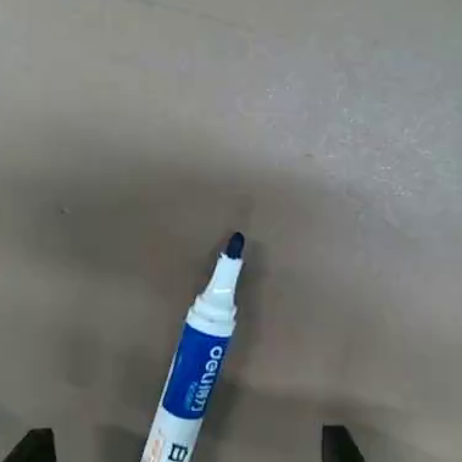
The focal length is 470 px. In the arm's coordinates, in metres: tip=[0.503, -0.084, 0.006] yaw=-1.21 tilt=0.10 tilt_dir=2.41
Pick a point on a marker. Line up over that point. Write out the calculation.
Marker: at (181, 416)
Going straight down, the gripper lands at: (192, 431)
Gap right in the picture ≈ -0.002 m
Gap up in the picture ≈ 0.010 m
Picture right, in the arm's axes = (cos(yaw), sin(yaw)) = (cos(-1.21), sin(-1.21)) = (0.353, -0.936)
Picture up, in the arm's axes = (-sin(yaw), cos(yaw)) = (0.936, 0.353)
Move = gap right × picture right + gap up × picture up = -0.002 × (0.353, -0.936) + 0.010 × (0.936, 0.353) = (0.009, 0.005) m
Target = tip + move = (0.503, -0.084) + (0.009, 0.005) = (0.512, -0.079) m
Distance to move = √(0.009² + 0.005²) = 0.010 m
Lined up before the move (within 0.02 m)? 0.010 < 0.02, so yes
